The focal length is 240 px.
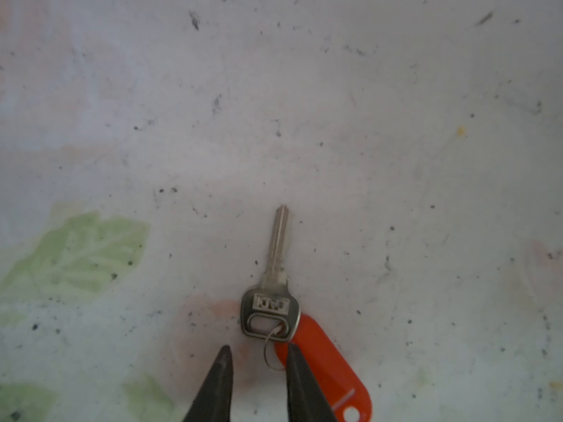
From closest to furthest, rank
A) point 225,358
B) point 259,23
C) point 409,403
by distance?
point 225,358 → point 259,23 → point 409,403

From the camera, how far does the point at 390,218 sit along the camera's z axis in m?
0.116

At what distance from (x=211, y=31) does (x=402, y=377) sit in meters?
0.170

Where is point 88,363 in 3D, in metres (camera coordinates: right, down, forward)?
(-0.077, 0.057, 0.084)

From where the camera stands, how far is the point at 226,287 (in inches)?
3.83

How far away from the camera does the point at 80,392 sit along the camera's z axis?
8.3cm

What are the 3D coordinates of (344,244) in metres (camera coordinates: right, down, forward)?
(0.028, 0.015, 0.110)

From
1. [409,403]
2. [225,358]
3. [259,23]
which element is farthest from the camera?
[409,403]

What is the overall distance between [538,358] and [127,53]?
0.243 metres

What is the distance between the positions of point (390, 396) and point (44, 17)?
20.8cm

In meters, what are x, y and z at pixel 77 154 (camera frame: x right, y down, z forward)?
(-0.077, -0.020, 0.083)

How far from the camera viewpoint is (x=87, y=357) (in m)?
0.084

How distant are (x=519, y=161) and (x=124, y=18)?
190mm

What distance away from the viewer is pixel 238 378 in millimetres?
98

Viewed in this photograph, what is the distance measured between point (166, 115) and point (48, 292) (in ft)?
0.256

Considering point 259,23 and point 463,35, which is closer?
point 259,23

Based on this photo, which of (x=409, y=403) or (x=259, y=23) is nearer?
(x=259, y=23)

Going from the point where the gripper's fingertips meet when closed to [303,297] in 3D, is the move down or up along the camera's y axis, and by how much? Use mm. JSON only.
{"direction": "up", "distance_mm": 19}

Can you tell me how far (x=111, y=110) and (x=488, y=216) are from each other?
0.582 feet

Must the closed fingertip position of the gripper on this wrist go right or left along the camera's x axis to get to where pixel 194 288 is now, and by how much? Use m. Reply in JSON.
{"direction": "left", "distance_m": 0.026}

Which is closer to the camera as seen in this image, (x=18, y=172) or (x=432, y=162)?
(x=18, y=172)

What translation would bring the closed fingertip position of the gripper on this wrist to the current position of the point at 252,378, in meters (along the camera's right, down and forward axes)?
(-0.003, 0.014, 0.009)

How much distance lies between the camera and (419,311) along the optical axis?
121mm

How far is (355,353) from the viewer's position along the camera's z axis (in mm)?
112

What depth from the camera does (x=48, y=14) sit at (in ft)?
0.266

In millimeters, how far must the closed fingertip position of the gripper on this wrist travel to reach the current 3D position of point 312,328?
28

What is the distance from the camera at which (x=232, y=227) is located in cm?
9.8
